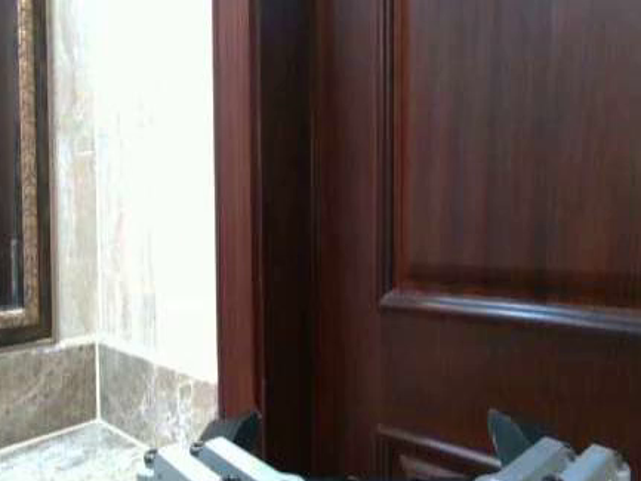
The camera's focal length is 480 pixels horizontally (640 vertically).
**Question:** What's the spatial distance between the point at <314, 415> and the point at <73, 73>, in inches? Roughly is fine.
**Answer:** 25 inches.

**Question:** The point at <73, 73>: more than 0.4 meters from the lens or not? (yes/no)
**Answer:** Yes.

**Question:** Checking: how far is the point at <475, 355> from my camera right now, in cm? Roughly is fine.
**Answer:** 53 centimeters.

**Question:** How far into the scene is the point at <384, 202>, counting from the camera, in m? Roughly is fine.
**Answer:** 0.61 meters.

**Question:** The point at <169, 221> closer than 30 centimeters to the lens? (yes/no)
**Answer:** No.

